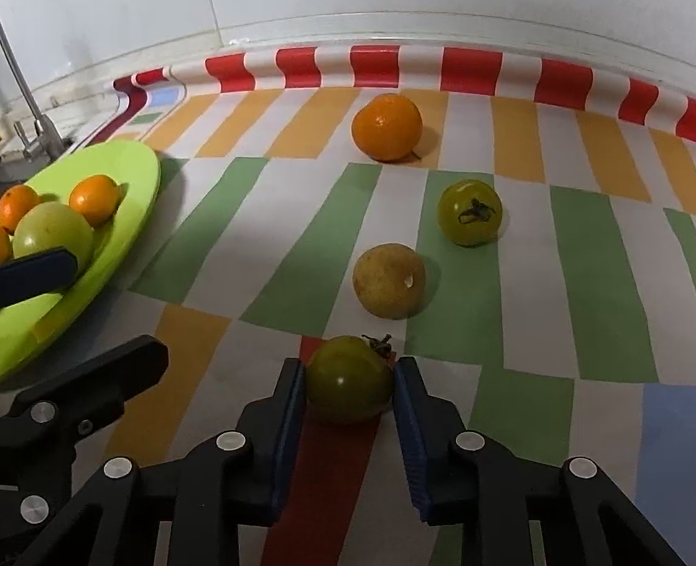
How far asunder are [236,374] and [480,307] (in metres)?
0.099

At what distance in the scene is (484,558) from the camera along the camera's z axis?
0.155 ft

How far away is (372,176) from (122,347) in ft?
0.511

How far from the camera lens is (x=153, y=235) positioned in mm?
199

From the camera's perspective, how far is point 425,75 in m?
0.261

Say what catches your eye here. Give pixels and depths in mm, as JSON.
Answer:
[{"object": "striped desk", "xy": [616, 285], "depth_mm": 143}, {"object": "green tomato", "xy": [349, 380], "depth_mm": 111}]

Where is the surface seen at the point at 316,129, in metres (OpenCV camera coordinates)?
(-0.022, -0.104, 0.247)

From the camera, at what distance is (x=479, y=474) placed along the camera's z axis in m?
0.068

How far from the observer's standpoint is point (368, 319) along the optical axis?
0.150m

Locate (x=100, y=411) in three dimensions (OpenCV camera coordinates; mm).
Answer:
(-66, 35, 83)

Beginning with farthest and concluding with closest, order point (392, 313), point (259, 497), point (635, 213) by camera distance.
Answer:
point (635, 213) > point (392, 313) > point (259, 497)

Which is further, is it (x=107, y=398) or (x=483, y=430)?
(x=483, y=430)

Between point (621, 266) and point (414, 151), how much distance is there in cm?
13.4

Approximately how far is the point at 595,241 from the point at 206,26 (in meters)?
0.361

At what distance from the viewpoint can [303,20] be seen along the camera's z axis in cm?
26.7

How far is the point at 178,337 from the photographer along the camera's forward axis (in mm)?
154

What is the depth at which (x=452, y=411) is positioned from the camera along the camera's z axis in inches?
3.63

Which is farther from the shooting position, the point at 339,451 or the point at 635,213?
the point at 635,213
